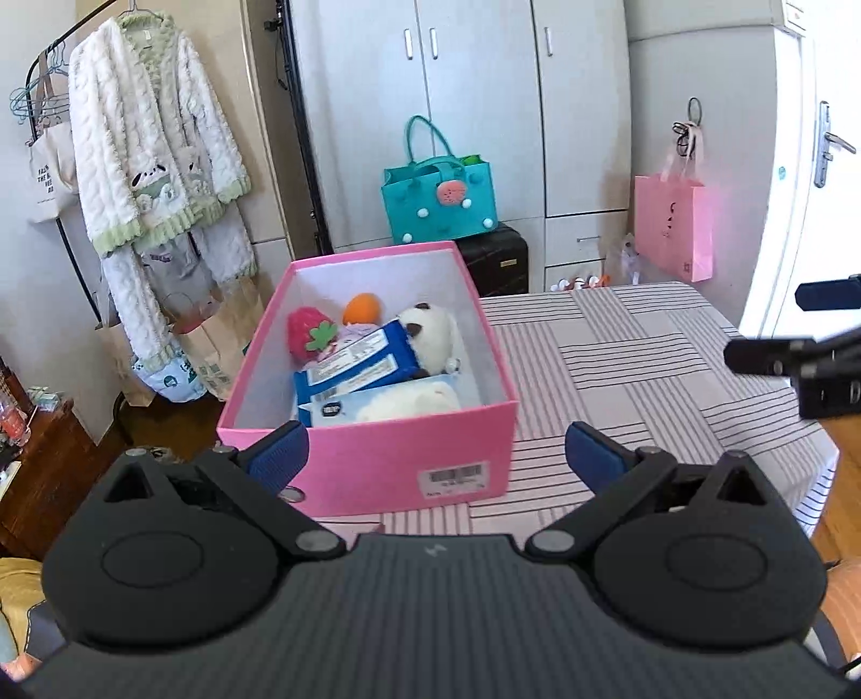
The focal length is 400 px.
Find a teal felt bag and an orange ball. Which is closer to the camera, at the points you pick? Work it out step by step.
Teal felt bag: pixel (440, 197), depth ≈ 101.2 cm
Orange ball: pixel (366, 309), depth ≈ 49.3 cm
Comparison: 49.3 < 101.2
Answer: orange ball
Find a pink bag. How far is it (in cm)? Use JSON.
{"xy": [671, 205], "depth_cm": 95.9}
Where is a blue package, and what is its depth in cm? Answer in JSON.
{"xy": [381, 357], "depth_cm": 38.5}
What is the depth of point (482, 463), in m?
0.277
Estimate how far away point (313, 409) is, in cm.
33.5
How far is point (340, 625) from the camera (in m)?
0.042
